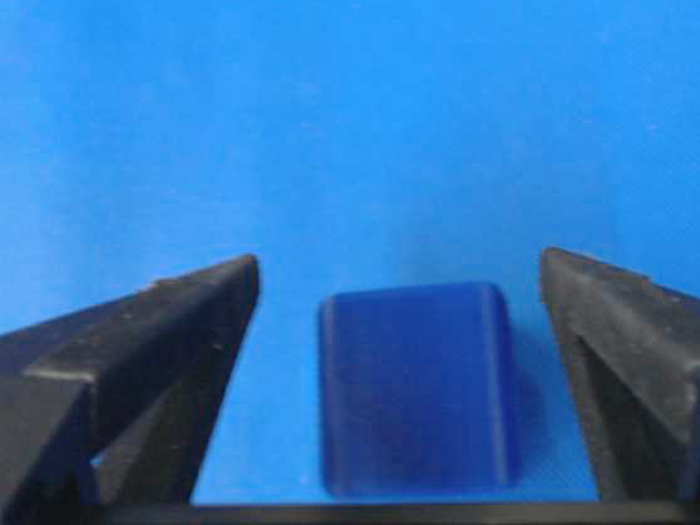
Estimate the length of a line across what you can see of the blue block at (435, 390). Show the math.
Actual size ≈ 3.6 cm
Opposite edges: (320, 398), (513, 385)
Size in the image = √((513 - 320)² + (398 - 385)²) = 193 px
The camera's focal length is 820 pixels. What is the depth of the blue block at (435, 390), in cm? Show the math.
Distance from the camera = focal length × actual size / size in the image = 820 × 3.6 / 193 = 15.3 cm
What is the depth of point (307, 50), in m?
0.236
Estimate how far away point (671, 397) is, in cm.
9.7
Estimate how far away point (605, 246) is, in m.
0.204
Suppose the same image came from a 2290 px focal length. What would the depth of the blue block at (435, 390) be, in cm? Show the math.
Distance from the camera = focal length × actual size / size in the image = 2290 × 3.6 / 193 = 42.7 cm
